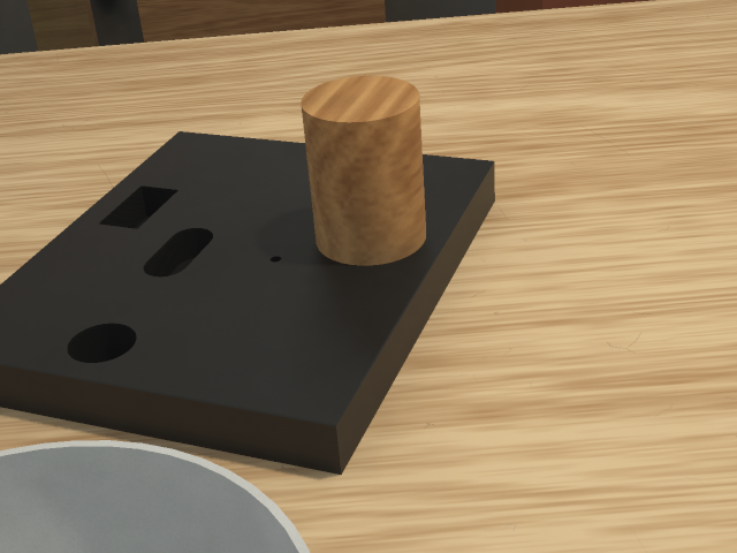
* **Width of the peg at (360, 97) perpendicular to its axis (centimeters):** 5
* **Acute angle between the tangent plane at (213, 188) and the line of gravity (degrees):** 90
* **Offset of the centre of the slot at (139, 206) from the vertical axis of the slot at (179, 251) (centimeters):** 5
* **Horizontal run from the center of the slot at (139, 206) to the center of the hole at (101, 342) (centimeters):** 11
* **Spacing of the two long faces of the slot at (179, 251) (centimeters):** 2
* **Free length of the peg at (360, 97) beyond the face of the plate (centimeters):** 6
